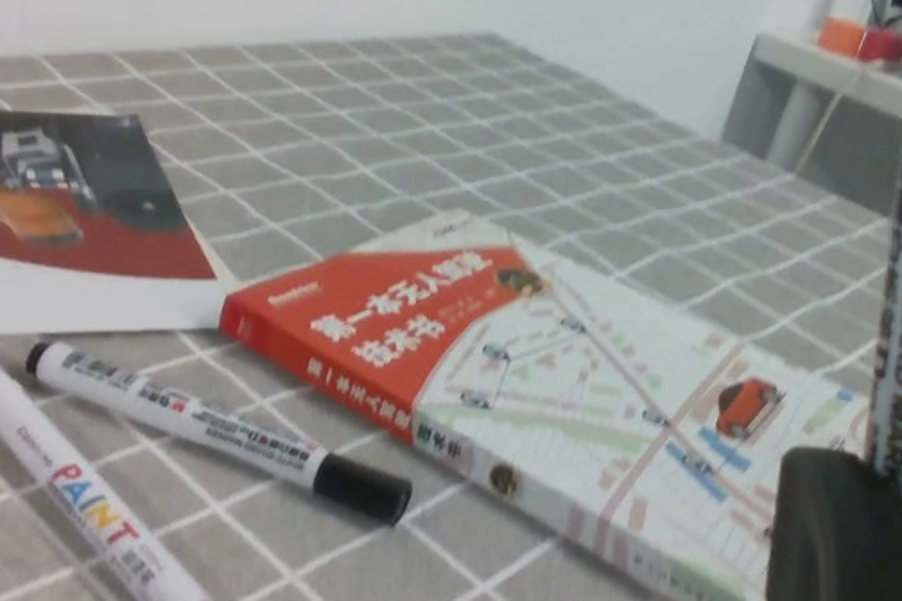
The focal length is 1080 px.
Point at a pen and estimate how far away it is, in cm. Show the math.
Pixel: (302, 461)
Opposite edges: (31, 353), (405, 505)
Apparent size = sqrt((405 - 31)**2 + (505 - 353)**2) = 404 px
Physical size ~ 14.4 cm
Distance = focal length * physical size / apparent size = 1080 * 14.4 / 404 = 38.5 cm
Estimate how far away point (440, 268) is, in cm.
51.2
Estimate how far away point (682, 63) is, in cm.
121.2
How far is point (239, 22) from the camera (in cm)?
76.9
